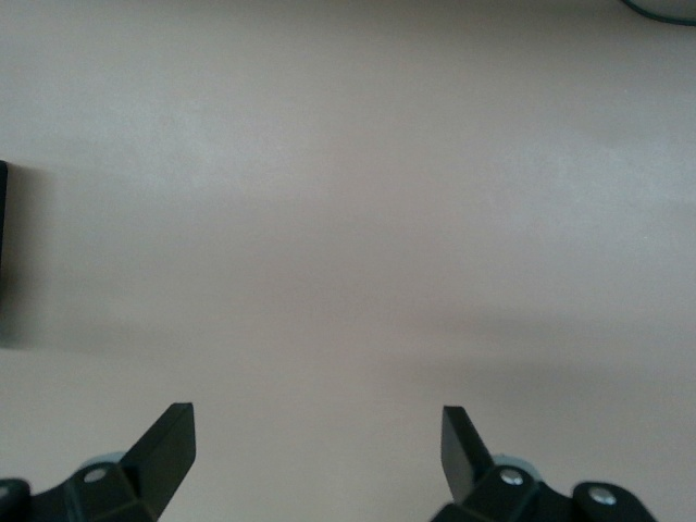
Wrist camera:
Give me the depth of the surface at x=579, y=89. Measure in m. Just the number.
0.540

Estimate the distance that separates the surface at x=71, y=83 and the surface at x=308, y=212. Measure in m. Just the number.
0.352

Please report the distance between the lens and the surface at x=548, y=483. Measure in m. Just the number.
0.586

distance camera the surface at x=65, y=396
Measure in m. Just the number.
0.585

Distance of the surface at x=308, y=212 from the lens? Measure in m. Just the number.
0.559

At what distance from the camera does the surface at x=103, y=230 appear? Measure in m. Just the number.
0.563

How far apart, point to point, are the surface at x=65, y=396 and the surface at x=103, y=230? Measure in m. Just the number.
0.242

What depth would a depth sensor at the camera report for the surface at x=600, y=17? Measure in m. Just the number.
0.531

